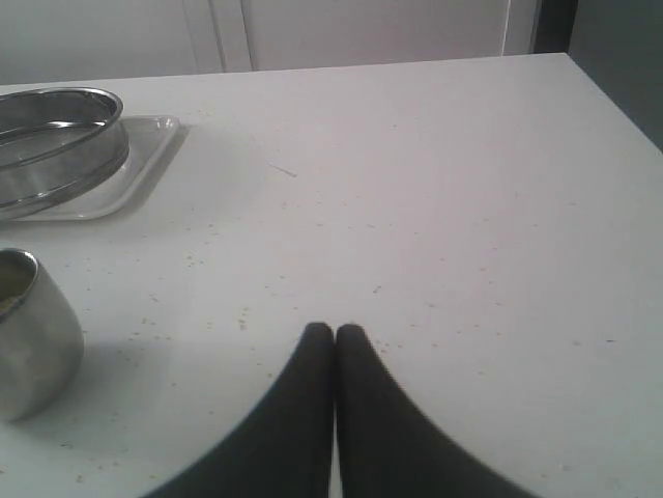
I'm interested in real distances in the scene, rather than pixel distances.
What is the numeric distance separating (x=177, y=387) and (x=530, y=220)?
0.30 m

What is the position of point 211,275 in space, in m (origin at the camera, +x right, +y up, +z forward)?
(-0.092, -0.038, 0.396)

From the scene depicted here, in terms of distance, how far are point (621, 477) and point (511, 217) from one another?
21.8cm

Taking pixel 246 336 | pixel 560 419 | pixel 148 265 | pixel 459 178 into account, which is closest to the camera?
pixel 560 419

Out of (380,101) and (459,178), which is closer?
(459,178)

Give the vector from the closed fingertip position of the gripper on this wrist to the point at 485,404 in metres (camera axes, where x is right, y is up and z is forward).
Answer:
(0.089, -0.069, 0.172)

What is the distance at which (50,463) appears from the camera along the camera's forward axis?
0.28 meters

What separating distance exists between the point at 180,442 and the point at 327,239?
192mm

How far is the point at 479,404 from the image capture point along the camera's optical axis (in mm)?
292

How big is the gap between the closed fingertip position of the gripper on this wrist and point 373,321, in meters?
0.23

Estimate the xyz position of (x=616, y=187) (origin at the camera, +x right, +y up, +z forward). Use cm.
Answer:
(25.2, 3.5, 45.3)

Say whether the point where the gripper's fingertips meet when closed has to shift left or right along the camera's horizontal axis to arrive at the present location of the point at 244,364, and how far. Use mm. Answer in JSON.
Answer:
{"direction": "left", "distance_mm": 54}

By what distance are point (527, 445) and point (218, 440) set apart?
0.25 m

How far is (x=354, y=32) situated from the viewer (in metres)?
1.11

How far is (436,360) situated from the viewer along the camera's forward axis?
0.32 meters

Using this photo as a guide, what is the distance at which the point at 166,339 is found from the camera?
347 mm

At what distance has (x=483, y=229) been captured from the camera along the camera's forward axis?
418 mm

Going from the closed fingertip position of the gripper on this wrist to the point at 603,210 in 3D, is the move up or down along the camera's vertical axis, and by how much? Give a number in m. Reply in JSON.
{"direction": "up", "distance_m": 0.046}

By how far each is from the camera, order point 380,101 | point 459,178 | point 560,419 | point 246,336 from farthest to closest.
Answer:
point 380,101, point 459,178, point 246,336, point 560,419

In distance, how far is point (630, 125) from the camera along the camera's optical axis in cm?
54.1

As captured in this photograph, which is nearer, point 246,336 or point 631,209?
point 246,336

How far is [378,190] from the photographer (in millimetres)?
474

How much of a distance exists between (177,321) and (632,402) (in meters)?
0.29

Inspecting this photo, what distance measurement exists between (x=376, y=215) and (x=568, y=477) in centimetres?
24.3

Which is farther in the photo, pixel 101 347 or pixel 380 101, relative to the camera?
pixel 380 101

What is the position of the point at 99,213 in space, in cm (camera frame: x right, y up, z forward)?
(-20.5, 1.2, 45.9)

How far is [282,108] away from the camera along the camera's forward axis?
634 mm
